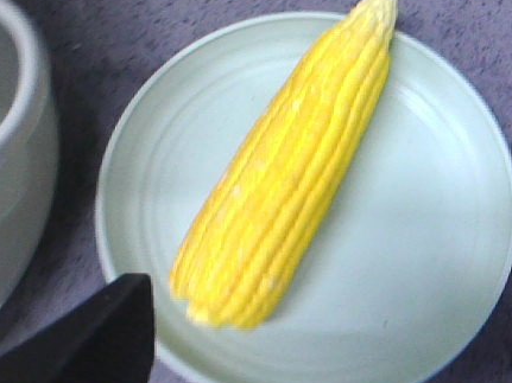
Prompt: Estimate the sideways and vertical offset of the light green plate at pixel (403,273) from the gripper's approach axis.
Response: right 3.1 cm, then down 7.9 cm

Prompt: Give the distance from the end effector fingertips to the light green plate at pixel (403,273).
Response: roughly 17.2 cm

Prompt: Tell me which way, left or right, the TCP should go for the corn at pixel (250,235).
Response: left

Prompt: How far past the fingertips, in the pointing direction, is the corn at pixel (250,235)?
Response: roughly 12.1 cm

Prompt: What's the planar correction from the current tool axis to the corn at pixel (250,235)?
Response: left 3.8 cm, then down 4.3 cm

